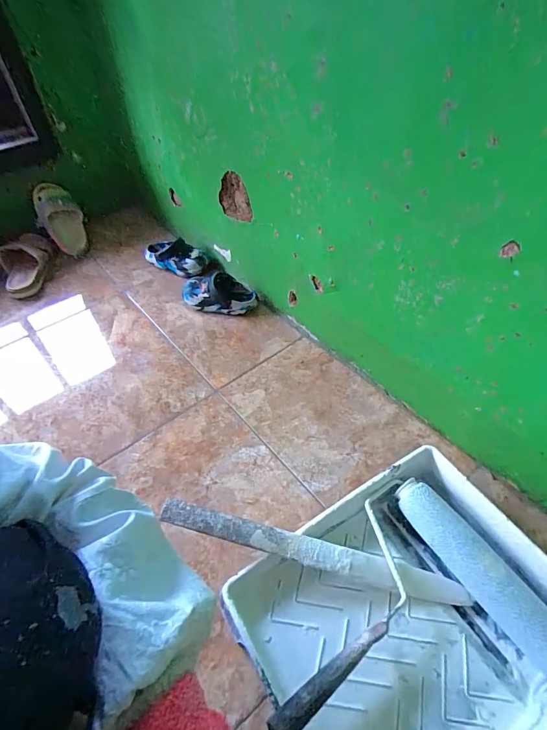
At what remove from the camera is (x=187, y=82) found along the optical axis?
2.580 feet

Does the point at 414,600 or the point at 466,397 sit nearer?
the point at 414,600

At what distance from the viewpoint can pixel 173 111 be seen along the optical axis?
789 mm

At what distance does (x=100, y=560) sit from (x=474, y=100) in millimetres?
545

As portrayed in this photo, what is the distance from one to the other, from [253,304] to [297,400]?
26.8cm

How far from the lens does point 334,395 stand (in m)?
0.710

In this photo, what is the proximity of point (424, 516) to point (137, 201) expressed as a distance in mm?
1026

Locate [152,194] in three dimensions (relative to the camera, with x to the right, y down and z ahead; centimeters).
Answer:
(-32.3, -45.5, 102.2)

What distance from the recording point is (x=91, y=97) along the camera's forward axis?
87.8 centimetres

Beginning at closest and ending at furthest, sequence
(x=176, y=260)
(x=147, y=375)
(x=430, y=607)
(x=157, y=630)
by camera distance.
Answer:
(x=157, y=630) → (x=430, y=607) → (x=147, y=375) → (x=176, y=260)

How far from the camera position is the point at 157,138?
0.877 m

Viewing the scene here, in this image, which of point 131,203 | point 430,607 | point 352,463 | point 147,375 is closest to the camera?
point 430,607

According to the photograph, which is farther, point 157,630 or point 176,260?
point 176,260

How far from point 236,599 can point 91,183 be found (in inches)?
42.83

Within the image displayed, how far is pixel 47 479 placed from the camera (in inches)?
12.04

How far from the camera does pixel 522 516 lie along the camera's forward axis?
1.836 ft

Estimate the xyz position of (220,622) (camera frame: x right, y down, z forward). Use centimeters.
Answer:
(-6.7, 32.7, 48.5)

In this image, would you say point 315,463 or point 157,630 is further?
point 315,463

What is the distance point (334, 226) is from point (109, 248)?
2.313 ft

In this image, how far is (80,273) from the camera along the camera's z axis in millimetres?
967

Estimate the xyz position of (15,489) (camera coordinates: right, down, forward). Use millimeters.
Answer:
(-191, 92, 283)

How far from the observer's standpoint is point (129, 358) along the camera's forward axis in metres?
0.787

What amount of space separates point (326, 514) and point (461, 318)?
0.312 meters
